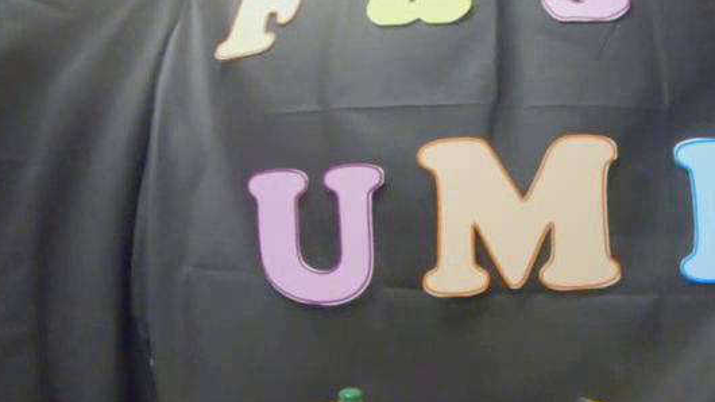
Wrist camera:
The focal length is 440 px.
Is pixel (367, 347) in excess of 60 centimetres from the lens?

Yes

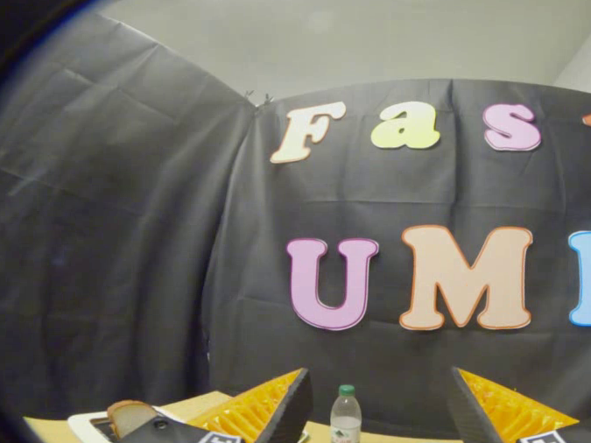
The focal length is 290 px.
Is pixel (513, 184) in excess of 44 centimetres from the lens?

Yes

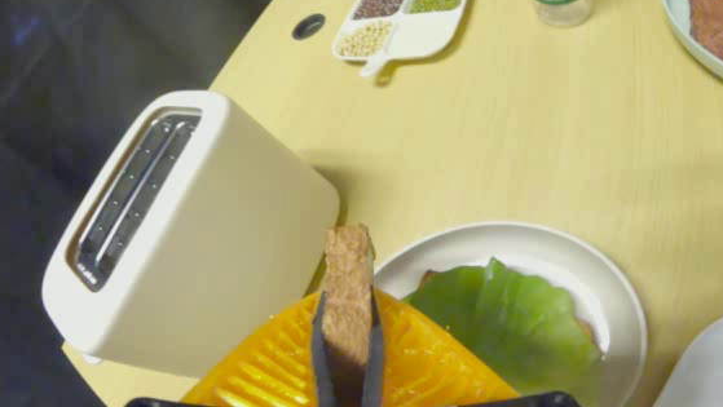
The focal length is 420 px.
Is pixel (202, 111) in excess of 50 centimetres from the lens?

No

